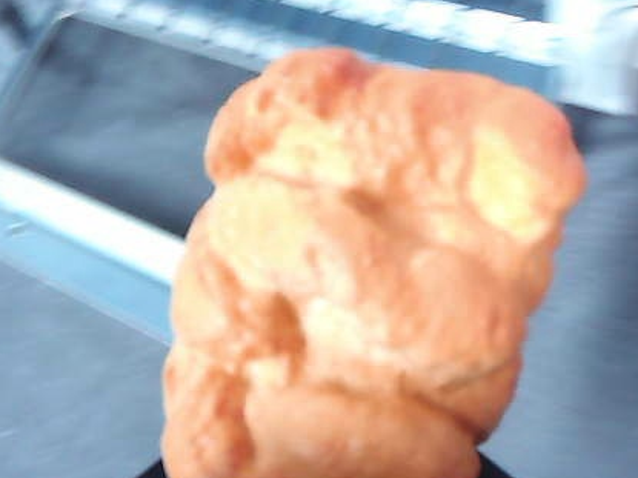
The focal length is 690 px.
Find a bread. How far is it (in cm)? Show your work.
Location: (369, 294)
Opposite edges: (172, 321), (508, 403)
Size in the image = √((508 − 172)² + (403 − 321)²) = 346 px
True size ≈ 4.4 cm
Distance = focal length × true size ÷ size in the image = 690 × 4.4 ÷ 346 = 8.8 cm
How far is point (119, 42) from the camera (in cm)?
40.5
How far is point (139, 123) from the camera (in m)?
0.383
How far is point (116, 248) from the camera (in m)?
0.362
